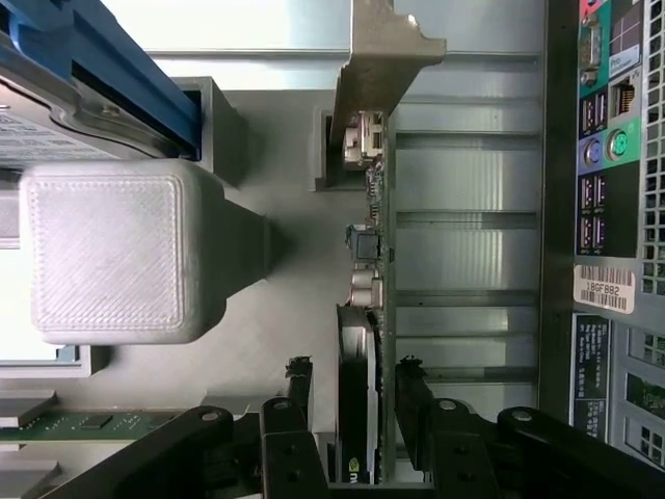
**Which one's nearer, the gpu at x=366, y=312 or the grey tray block at x=115, y=250?**
The grey tray block

**Can you estimate how far the grey tray block at x=115, y=250 is from the gpu at x=366, y=312?**
8.9 centimeters

**How much larger is the depth of the spot at pixel x=115, y=149 than that of the spot at pixel x=229, y=242?**
4.9 centimeters

